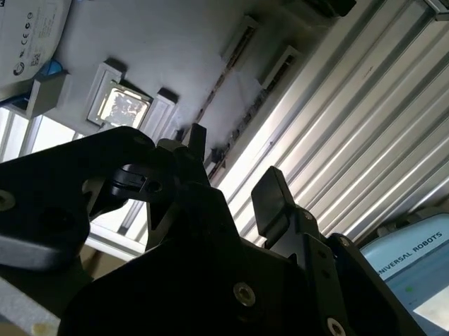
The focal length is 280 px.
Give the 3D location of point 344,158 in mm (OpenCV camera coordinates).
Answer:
(119, -9, 275)

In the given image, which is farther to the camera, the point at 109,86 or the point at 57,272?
the point at 109,86

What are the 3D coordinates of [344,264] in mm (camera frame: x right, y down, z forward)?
(43, 35, 100)

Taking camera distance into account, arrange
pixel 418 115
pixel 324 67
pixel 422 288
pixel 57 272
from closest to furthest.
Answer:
pixel 57 272 < pixel 324 67 < pixel 418 115 < pixel 422 288

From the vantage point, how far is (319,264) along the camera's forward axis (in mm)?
84

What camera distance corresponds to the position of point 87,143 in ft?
0.297

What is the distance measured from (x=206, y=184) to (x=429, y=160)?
0.274m

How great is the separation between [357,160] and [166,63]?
20.2cm

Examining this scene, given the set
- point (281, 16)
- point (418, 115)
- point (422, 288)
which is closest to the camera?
point (281, 16)

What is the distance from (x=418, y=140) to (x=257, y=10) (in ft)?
0.640

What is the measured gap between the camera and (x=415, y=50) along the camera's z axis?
228mm

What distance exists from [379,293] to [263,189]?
0.237ft

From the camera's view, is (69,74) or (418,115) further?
(418,115)

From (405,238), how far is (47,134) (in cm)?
36.9

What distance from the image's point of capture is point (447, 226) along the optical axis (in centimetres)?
27.6

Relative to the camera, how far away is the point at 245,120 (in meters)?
0.236

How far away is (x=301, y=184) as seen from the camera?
289 mm

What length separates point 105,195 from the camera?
0.094 m

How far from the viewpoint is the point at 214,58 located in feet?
0.734

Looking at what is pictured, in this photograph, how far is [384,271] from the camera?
1.003 feet

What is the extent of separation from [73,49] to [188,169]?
0.180 m

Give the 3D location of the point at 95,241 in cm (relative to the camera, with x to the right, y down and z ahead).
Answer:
(-15.0, 8.6, 32.2)

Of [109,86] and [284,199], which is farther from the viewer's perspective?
[109,86]
